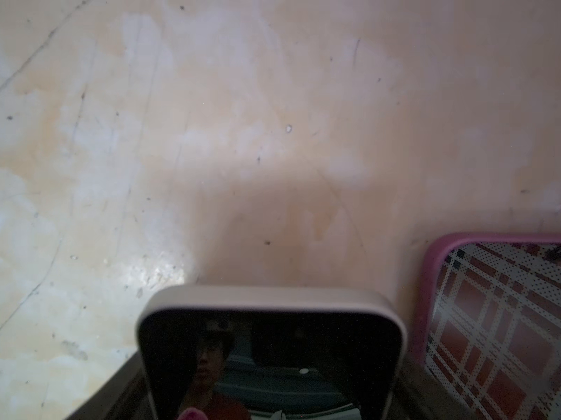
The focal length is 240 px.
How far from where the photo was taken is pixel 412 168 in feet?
0.295

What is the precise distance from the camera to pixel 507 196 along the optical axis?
0.094m

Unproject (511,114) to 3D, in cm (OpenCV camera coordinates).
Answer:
(8.2, -3.2, 8.9)

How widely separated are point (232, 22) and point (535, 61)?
105 mm

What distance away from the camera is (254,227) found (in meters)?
0.090

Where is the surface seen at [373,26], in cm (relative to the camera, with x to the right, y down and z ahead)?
(3.1, -5.8, 8.1)

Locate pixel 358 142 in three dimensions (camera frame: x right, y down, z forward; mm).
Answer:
(28, -23, 87)

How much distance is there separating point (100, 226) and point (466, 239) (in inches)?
5.31

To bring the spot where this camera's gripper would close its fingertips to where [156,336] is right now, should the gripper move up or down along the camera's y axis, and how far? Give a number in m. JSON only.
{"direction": "up", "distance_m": 0.019}

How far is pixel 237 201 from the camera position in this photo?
0.088 meters

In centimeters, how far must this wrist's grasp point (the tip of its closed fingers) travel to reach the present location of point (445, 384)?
7.7

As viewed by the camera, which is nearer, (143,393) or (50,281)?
(143,393)

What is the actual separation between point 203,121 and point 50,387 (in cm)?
12.7

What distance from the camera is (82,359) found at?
96mm

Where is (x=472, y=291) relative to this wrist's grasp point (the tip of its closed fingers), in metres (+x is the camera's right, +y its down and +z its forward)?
(0.080, -0.020, 0.001)

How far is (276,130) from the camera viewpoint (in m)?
0.085

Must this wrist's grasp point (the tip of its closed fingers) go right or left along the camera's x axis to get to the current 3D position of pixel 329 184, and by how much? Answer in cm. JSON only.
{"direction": "right", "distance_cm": 2.4}

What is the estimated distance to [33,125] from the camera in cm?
7.9

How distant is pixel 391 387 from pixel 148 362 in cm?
6.9

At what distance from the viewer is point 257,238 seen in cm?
9.1

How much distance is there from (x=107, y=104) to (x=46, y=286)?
73 millimetres

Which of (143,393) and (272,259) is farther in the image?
(272,259)

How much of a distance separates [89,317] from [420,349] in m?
0.135

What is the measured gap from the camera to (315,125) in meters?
0.085

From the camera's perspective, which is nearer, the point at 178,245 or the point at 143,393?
the point at 143,393
